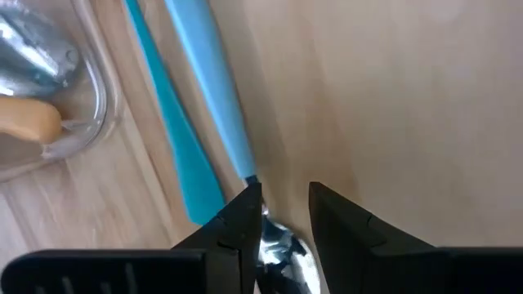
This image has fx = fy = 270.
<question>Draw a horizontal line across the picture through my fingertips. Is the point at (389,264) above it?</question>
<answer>no</answer>
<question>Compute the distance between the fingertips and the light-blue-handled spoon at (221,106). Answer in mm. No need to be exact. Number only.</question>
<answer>47</answer>
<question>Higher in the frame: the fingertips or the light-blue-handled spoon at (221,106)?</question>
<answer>the light-blue-handled spoon at (221,106)</answer>
